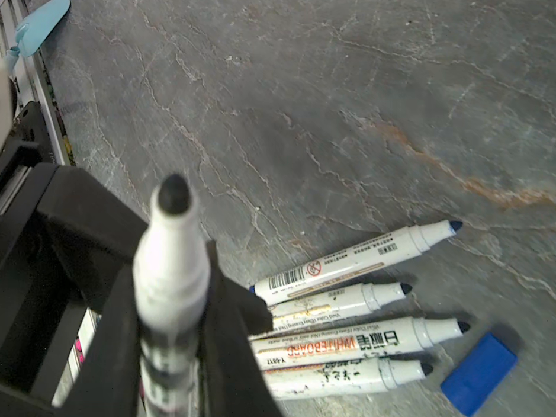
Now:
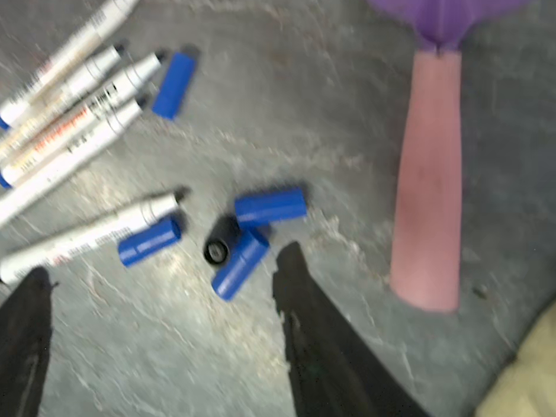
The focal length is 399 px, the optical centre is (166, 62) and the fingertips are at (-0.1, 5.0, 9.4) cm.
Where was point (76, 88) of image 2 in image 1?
[345, 309]
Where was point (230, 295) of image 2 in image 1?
out of view
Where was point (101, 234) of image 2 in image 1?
out of view
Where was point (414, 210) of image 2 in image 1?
out of view
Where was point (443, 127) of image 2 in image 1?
out of view
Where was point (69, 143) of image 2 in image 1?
[326, 366]
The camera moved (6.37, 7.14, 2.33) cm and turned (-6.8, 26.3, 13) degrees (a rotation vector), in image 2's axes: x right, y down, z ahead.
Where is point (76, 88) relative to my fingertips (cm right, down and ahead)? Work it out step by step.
Match in image 1: (345, 309)
Lens distortion: small, but non-square pixels can throw off triangulation
Depth ~ 23.4 cm
Right of the camera = (x - centre x) * depth / focal length = (76 - 166) * 23.4 / 399 = -5.3 cm
Down from the camera = (y - centre y) * depth / focal length = (88 - 62) * 23.4 / 399 = 1.5 cm
From the fingertips = (right, down, depth) - fingertips = (-5.3, 1.5, 23.4) - (-0.1, 5.0, 9.4) = (-5.2, -3.5, 14.0) cm
Between the fingers? no
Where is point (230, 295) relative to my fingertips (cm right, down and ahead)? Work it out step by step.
Match in image 1: out of view, so can't triangulate
Depth ~ 20.0 cm
Right of the camera ~ 3.2 cm
Down from the camera ~ 11.0 cm
From the fingertips = (right, down, depth) - fingertips = (3.2, 11.0, 20.0) - (-0.1, 5.0, 9.4) = (3.3, 6.0, 10.6) cm
Between the fingers? no
